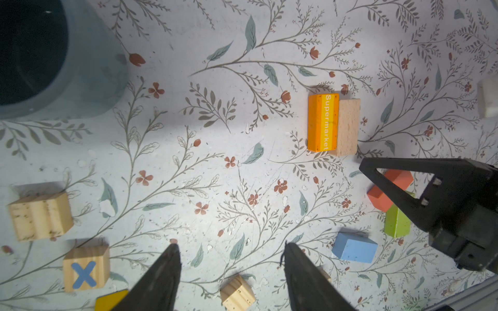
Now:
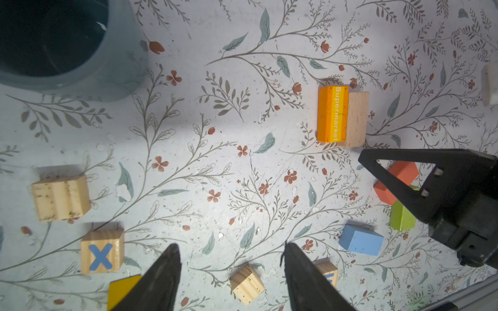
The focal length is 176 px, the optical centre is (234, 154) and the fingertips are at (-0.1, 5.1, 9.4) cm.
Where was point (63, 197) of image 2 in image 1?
[42, 216]
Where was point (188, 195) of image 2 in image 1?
[175, 208]
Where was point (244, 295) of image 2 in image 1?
[234, 307]
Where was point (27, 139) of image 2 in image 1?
[4, 157]
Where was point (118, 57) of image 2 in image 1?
[91, 74]
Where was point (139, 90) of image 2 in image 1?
[120, 104]
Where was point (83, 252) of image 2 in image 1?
[66, 271]
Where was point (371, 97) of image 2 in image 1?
[363, 103]
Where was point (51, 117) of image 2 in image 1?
[28, 134]
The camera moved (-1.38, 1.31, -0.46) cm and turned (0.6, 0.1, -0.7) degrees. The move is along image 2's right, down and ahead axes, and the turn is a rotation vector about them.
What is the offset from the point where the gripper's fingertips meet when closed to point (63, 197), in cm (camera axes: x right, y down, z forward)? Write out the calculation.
In image 1: (42, 216)
Lens distortion: small
With the camera's turn undone = (42, 216) rotated by (-0.6, -0.1, 0.7) degrees = (40, 216)
Disparity in x = 40 − 63 = -23 px
Pixels from centre = 40 − 234 = -194 px
Depth = (focal length × move right − pixels from centre × move ahead) ÷ disparity = (176 × (-1.38) − (-194) × (-0.46)) ÷ (-23) = (-242.88 − 89.24) ÷ (-23) = -332.12 ÷ (-23) = 14.4 cm
Right of the camera ≈ -14.0 cm
Down from the camera ≈ 3.3 cm
Offset = (right, down, depth) − fingertips = (-14.0, 3.3, 14.4) − (-0.1, 5.1, 9.4) = (-13.9, -1.8, 5.0) cm
Between the fingers? no
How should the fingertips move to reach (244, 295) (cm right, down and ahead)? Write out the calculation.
In image 1: (234, 307)
Lens distortion: small
With the camera's turn undone = (234, 307) rotated by (-0.6, -0.1, 0.7) degrees = (232, 310)
Disparity in y = 310 − 295 = 15 px
Pixels from centre = 310 − 154 = 156 px
Depth = (focal length × move down − pixels from centre × move ahead) ÷ disparity = (176 × 1.31 − 156 × (-0.46)) ÷ 15 = (230.56 − (-71.76)) ÷ 15 = 302.32 ÷ 15 = 20.2 cm
Right of the camera ≈ 1.2 cm
Down from the camera ≈ 15.3 cm
Offset = (right, down, depth) − fingertips = (1.2, 15.3, 20.2) − (-0.1, 5.1, 9.4) = (1.3, 10.2, 10.8) cm
Between the fingers? no
